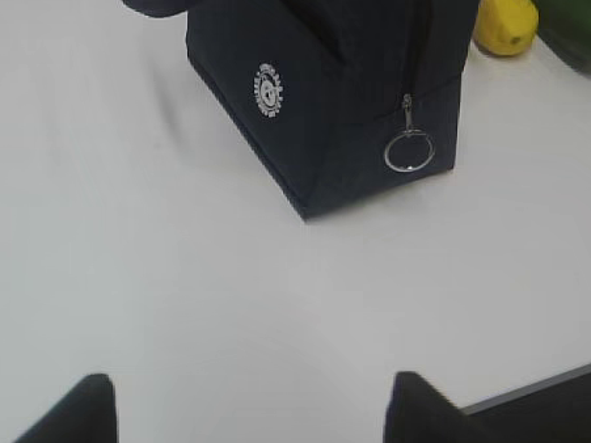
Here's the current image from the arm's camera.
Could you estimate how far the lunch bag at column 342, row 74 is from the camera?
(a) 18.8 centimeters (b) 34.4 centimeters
b
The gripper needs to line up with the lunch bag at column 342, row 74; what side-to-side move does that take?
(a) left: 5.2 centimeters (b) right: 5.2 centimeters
b
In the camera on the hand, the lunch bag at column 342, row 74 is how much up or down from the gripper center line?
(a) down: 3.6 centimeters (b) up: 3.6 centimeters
b
